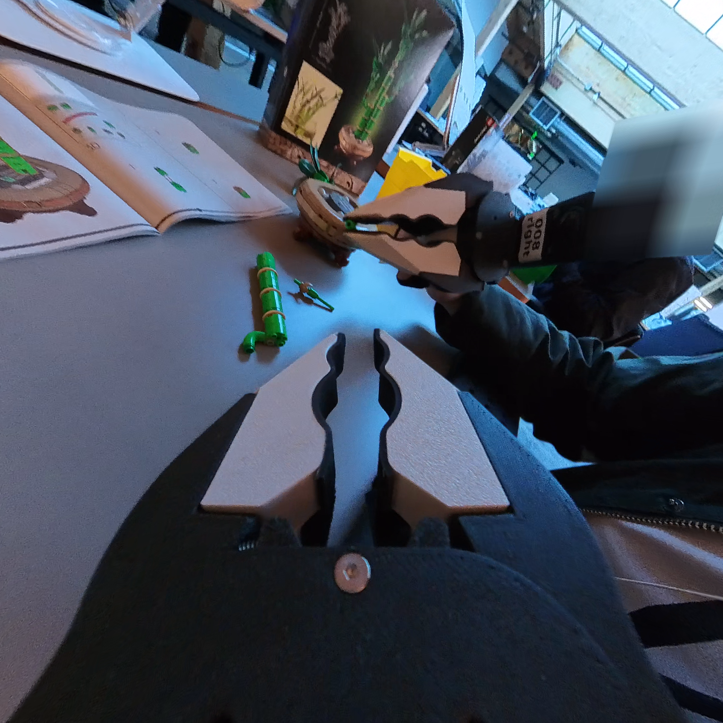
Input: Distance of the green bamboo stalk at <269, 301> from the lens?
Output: It's roughly 24.3 centimetres from the lens.
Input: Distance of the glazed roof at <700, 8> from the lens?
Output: It's roughly 418.3 centimetres from the lens.
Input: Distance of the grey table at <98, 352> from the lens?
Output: It's roughly 16.4 centimetres from the lens.
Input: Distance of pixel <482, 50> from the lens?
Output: It's roughly 496.1 centimetres from the lens.
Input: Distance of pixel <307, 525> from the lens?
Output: It's roughly 16.9 centimetres from the lens.
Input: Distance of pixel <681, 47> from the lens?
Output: It's roughly 397.4 centimetres from the lens.
